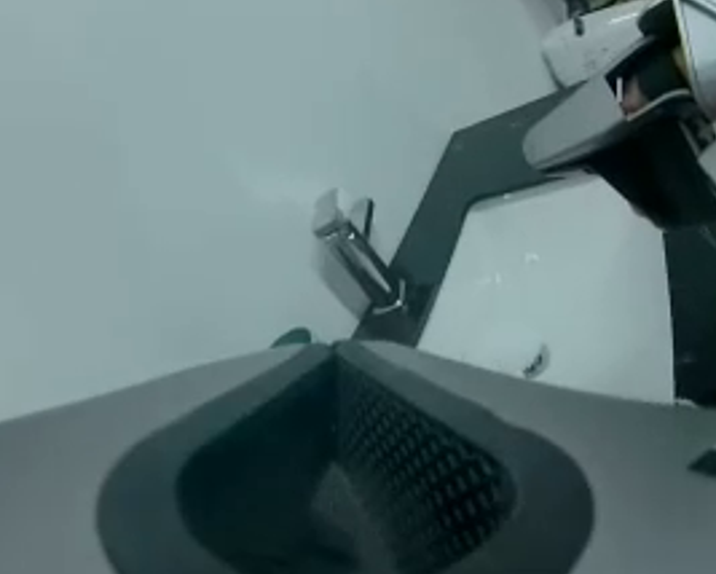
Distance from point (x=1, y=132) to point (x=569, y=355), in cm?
74.0
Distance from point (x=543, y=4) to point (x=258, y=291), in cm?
342.6
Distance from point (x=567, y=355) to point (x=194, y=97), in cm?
64.2
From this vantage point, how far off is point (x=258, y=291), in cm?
60.9
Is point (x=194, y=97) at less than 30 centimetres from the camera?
No
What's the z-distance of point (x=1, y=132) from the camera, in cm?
34.8
